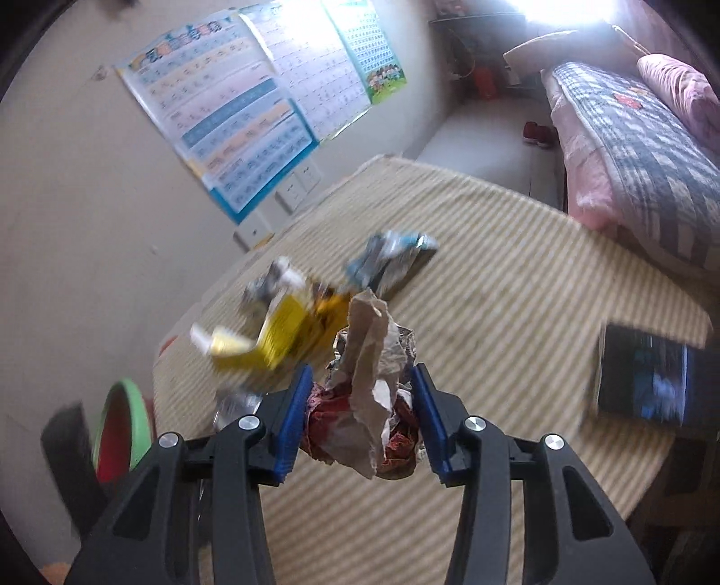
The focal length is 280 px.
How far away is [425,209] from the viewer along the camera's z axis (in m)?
0.305

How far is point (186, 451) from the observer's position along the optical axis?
6.3 centimetres

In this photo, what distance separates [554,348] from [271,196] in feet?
2.468

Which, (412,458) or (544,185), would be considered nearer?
(412,458)

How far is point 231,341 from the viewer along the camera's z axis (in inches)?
8.34

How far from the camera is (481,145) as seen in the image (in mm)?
1164

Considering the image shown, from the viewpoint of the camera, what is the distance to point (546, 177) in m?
0.861

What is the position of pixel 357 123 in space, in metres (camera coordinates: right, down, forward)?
(-0.009, -0.693, 0.905)

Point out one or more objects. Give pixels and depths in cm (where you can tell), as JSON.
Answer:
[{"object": "table", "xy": [518, 278], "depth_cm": 20.9}, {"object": "dark tablet", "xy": [644, 374]}, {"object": "yellow wrappers", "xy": [288, 332], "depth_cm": 22.9}]

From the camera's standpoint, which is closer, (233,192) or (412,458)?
(412,458)

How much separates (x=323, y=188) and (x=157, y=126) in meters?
0.571

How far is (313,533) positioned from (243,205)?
71.1cm

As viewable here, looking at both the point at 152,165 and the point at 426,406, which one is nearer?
the point at 426,406

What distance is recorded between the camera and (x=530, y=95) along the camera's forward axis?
1317 millimetres

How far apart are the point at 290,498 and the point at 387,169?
17.20 inches

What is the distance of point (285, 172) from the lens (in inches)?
28.64

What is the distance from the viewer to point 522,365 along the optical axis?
170 mm

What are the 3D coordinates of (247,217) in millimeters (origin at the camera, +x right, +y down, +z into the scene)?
(-301, -230, 669)
